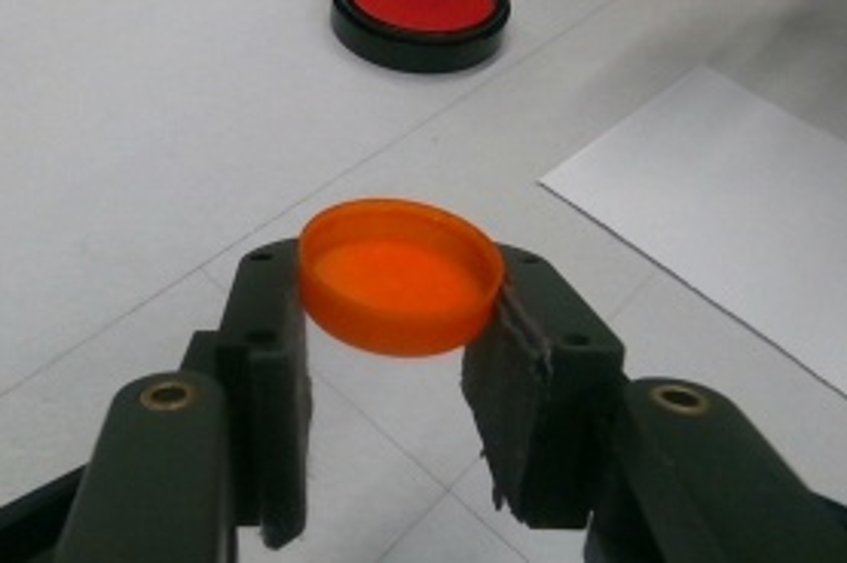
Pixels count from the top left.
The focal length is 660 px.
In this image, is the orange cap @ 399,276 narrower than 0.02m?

No.

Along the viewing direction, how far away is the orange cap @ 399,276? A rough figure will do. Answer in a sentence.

The range from the camera to the orange cap @ 399,276 is 11cm.

